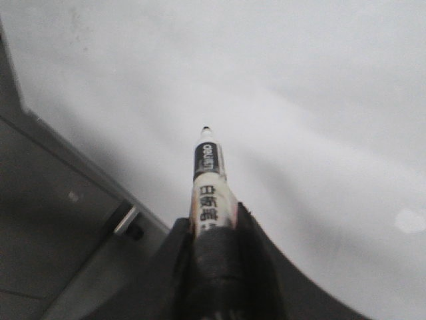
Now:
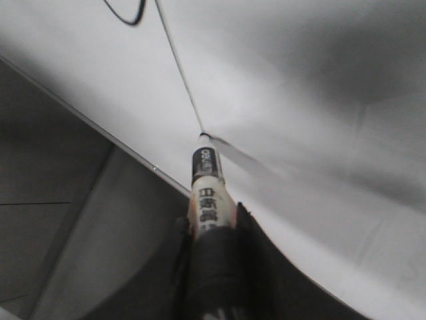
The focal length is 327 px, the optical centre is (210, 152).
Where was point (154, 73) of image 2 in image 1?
[242, 174]
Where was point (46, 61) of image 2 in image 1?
[134, 156]
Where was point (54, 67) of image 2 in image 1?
[140, 161]
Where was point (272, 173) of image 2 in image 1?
[308, 245]
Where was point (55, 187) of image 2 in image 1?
[38, 273]
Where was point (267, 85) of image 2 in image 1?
[321, 188]
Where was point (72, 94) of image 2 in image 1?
[140, 182]
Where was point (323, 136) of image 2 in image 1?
[348, 217]
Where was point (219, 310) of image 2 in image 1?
on the gripper
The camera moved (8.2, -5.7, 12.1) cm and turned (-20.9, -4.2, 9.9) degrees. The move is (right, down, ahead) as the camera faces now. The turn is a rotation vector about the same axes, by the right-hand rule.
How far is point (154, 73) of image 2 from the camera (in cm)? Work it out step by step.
Same point in image 1: (242, 174)
Lens distortion: small
Corrected for the turn = (242, 174) rotated by (20.9, 4.2, -9.9) degrees = (261, 43)
Disparity in x = 261 - 154 = 107 px
Pixels from centre = 261 - 210 = 51 px
Depth = (focal length · move right - pixels from centre · move ahead) / disparity = (327 · 8.2 - 51 · 12.1) / 107 = (2681.4 - 617.1) / 107 = 2064.3 / 107 = 19.3 cm
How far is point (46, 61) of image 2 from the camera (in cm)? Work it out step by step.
Same point in image 1: (134, 156)
Lens distortion: small
Corrected for the turn = (134, 156) rotated by (20.9, 4.2, -9.9) degrees = (147, 45)
Disparity in x = 147 - 46 = 101 px
Pixels from centre = 147 - 210 = -63 px
Depth = (focal length · move right - pixels from centre · move ahead) / disparity = (327 · 8.2 - (-63) · 12.1) / 101 = (2681.4 - (-762.3)) / 101 = 3443.7 / 101 = 34.1 cm
